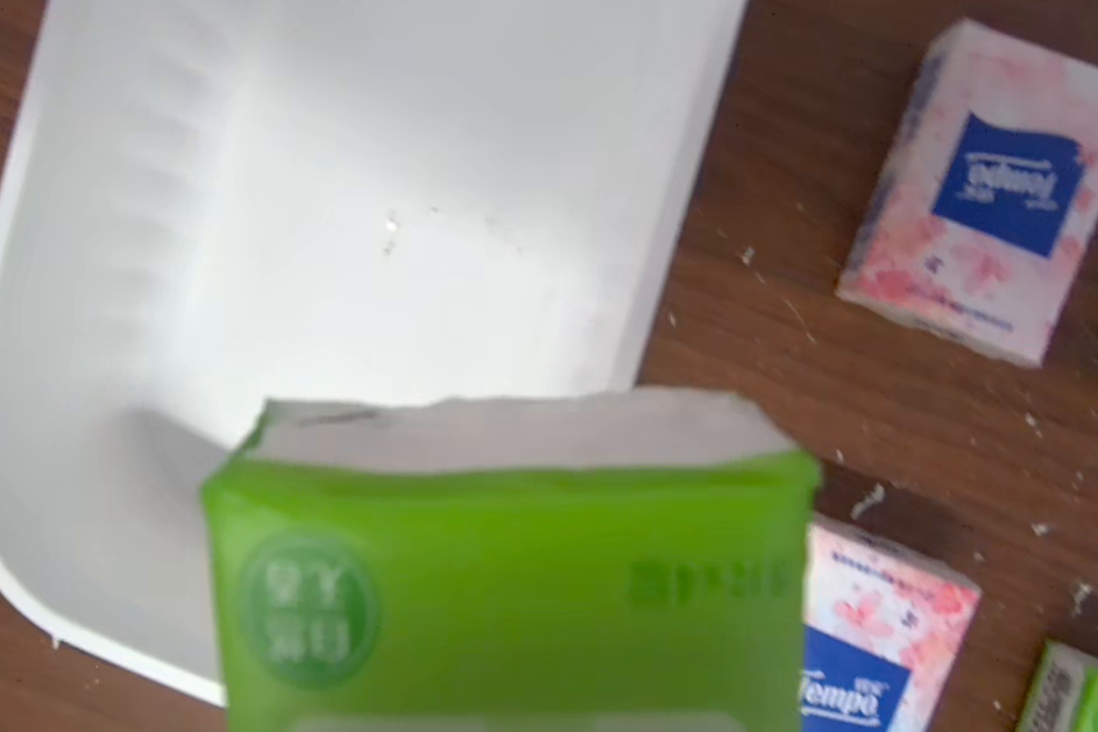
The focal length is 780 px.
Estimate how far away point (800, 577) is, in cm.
7.2
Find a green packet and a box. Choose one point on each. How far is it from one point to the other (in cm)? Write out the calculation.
Green packet: at (504, 670), depth: about 7.0 cm
Box: at (6, 234), depth: about 21.4 cm
Offset across the image: about 14.2 cm
Depth offset = 21.4 - 7.0 = 14.4 cm
Straight-line distance = sqrt(offset across the image^2 + depth offset^2) = sqrt(14.2^2 + 14.4^2) = 20.2 cm
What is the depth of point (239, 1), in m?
0.262
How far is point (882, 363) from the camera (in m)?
0.246
